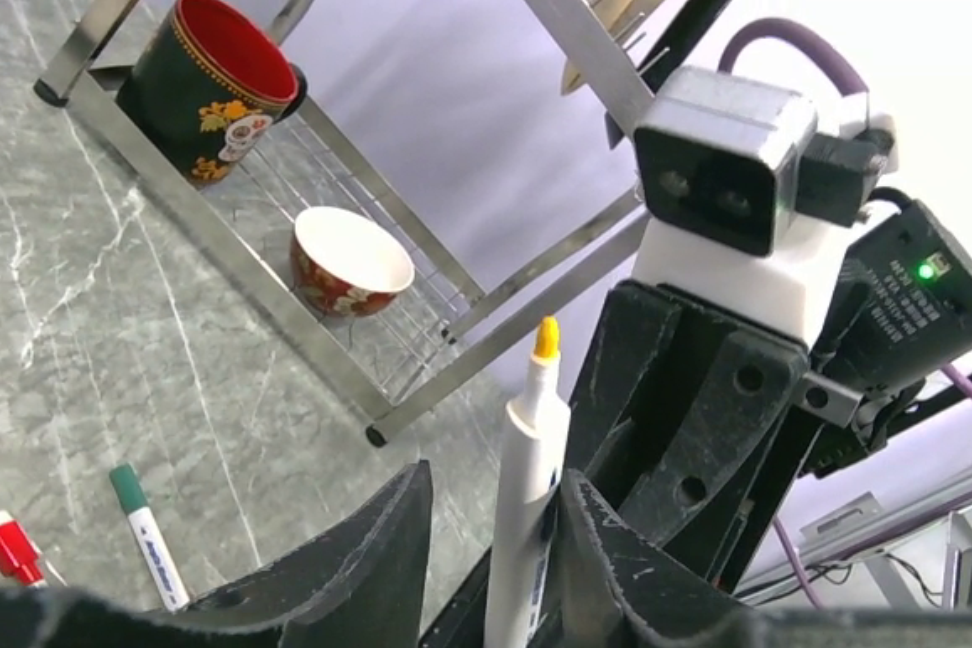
<question>In the left-right direction, how far is the dark green cap at pixel x=123, y=477 from the fingers? (Unit: cm)</question>
<answer>23.7 to the left</answer>
<question>Straight-line distance, gripper fingertips to the yellow cap at pixel x=548, y=339? (Unit: cm) Just the number.</question>
<answer>4.2</answer>
<question>Is the red cap at pixel x=17, y=566 sitting left or right of the fingertips?</question>
<answer>left</answer>
